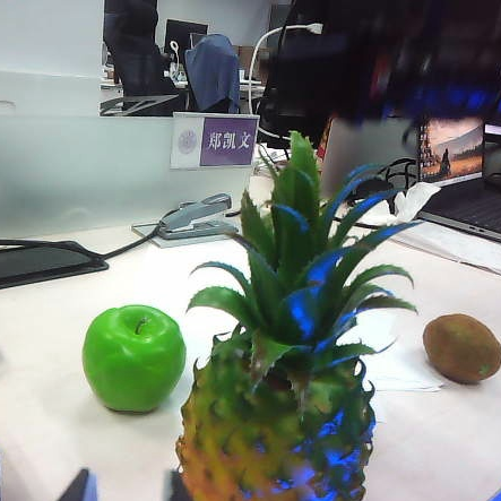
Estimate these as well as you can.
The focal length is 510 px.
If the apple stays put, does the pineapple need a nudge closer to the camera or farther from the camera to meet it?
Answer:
farther
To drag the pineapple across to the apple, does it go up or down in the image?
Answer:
up
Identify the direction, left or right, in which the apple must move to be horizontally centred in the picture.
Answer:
right
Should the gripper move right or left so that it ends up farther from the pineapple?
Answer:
left
